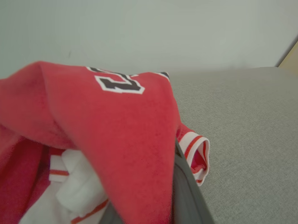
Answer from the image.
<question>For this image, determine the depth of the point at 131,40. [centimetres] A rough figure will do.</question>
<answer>43</answer>
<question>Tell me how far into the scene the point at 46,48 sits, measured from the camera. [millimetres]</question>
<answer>358</answer>
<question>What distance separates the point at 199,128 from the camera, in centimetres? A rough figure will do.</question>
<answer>24</answer>
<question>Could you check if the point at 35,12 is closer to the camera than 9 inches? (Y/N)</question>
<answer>N</answer>
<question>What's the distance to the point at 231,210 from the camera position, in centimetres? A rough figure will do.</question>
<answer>15</answer>
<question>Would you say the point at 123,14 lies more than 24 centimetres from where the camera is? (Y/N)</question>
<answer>Y</answer>
